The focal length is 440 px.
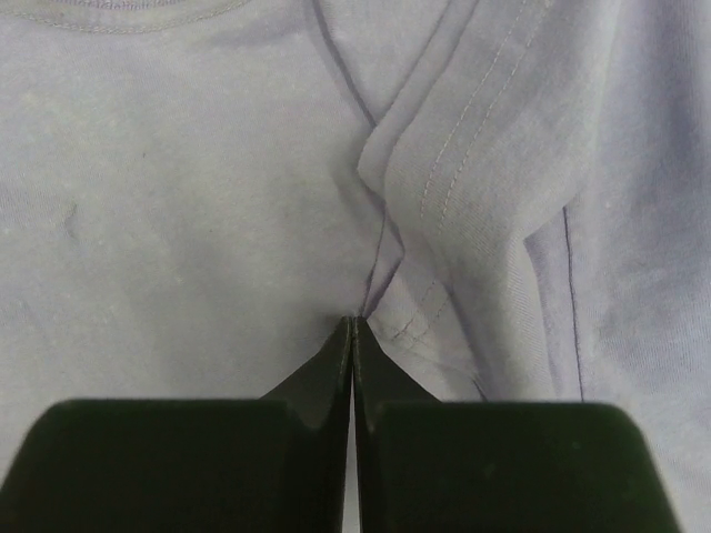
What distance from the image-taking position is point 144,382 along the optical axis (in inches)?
6.03

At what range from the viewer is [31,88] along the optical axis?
14.9 cm

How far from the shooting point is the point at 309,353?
0.503 feet

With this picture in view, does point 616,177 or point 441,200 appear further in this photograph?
point 616,177

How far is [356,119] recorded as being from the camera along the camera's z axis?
5.93 inches

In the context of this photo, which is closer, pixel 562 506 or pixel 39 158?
pixel 562 506

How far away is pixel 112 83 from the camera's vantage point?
14.9 centimetres

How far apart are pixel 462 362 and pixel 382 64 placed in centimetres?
10.7

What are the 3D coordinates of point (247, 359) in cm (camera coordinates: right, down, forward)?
(-3.8, 3.1, 15.3)

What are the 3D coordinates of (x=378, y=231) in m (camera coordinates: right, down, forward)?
(0.008, -0.014, 0.152)

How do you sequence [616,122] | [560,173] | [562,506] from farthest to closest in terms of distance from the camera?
[616,122] > [560,173] > [562,506]

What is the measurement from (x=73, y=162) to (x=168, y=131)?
3.5 centimetres

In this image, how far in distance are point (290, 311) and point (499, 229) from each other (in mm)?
75

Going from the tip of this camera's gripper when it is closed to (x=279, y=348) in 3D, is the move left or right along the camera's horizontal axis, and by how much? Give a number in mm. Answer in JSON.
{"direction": "left", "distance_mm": 25}

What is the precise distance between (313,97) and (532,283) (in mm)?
95

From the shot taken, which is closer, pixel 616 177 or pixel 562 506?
pixel 562 506

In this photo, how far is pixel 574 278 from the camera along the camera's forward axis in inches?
5.99

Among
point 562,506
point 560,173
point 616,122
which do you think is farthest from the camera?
point 616,122

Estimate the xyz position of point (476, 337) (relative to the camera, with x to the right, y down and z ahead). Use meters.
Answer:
(0.040, 0.022, 0.146)

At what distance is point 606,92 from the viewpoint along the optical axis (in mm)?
147

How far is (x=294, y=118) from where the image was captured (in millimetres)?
150

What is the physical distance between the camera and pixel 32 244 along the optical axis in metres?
0.151

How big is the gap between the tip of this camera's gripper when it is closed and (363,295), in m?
0.012

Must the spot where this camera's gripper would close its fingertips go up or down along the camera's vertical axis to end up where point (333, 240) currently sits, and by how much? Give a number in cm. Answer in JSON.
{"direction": "up", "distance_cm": 3.0}

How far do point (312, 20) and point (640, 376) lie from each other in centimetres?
17.1

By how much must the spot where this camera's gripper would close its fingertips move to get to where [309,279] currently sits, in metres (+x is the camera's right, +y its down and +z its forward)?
(-0.015, -0.016, 0.003)
